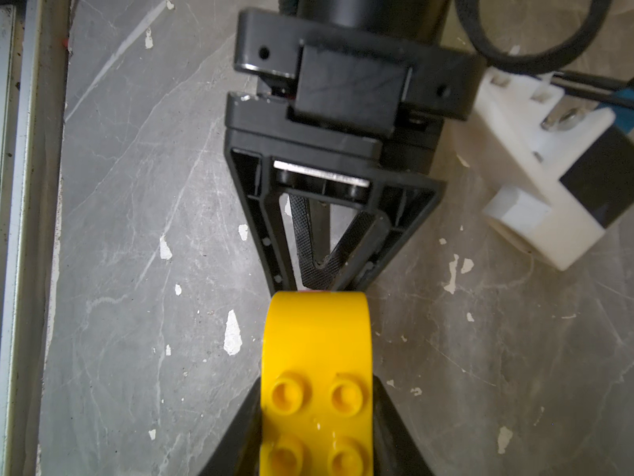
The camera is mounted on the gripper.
Input: what is distance of the plain yellow brick seen at [317, 329] to the camera
In mm, please.
Output: 74
Input: what is distance of the point at [350, 58] to the camera
In mm, please.
Output: 67
Input: what is distance of the point at [31, 450] to the camera
In mm, please.
Output: 169
